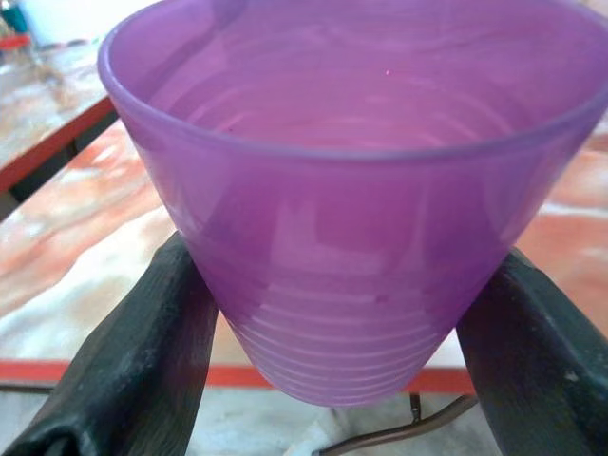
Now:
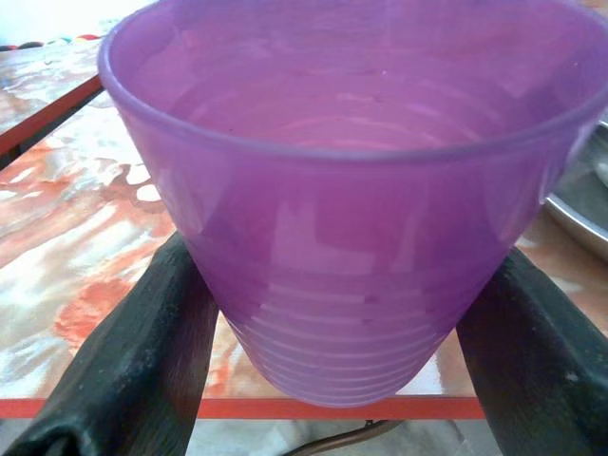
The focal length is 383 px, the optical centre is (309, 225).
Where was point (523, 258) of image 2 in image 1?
on the gripper
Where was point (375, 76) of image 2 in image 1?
moved
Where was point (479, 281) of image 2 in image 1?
on the gripper
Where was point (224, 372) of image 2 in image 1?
hidden
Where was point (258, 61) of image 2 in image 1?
moved
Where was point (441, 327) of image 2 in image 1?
on the gripper
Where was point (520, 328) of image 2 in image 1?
on the gripper
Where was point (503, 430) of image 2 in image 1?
on the gripper
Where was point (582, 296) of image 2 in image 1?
out of view
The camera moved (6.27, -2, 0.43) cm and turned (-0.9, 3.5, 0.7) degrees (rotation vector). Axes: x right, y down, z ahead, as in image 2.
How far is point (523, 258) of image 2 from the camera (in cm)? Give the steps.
Match in image 1: it moves with the camera, so can't triangulate
Estimated depth ≈ 7.3 cm
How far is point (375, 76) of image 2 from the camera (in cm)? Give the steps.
Match in image 1: it moved, so can't triangulate
Estimated depth ≈ 8.2 cm
